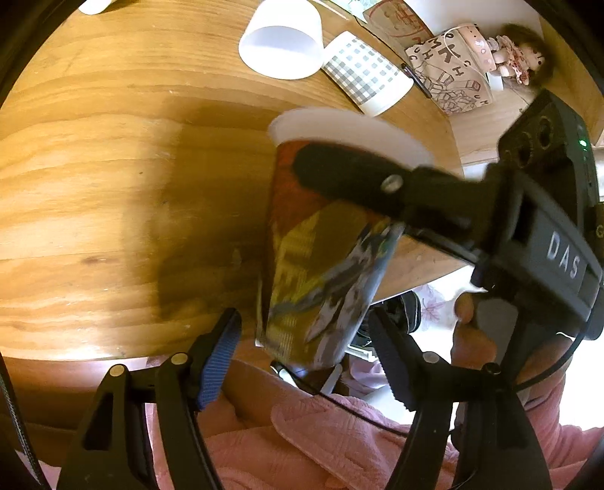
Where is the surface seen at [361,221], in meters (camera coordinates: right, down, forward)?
(0.021, -0.011, 0.079)

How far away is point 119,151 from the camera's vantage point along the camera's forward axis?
0.09 meters

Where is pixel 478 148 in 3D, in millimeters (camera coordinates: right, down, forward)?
(463, -272, 434)

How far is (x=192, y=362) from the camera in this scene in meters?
0.07

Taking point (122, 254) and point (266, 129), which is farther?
point (266, 129)

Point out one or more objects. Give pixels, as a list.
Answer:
- small doll [517, 57]

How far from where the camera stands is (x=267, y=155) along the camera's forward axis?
153 millimetres

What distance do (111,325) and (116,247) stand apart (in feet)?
0.14

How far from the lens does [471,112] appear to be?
1.369 feet

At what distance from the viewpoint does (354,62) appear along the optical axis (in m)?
0.16

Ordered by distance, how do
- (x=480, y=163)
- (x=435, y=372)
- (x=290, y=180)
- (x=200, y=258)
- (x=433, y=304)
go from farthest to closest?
1. (x=433, y=304)
2. (x=480, y=163)
3. (x=200, y=258)
4. (x=290, y=180)
5. (x=435, y=372)

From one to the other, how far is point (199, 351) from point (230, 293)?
60mm

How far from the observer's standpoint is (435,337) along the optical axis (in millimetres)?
666

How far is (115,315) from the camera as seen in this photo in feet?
0.31

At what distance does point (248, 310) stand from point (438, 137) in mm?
488

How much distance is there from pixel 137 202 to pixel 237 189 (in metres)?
0.06

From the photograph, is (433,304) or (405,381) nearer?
(405,381)

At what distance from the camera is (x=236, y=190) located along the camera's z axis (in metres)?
0.14
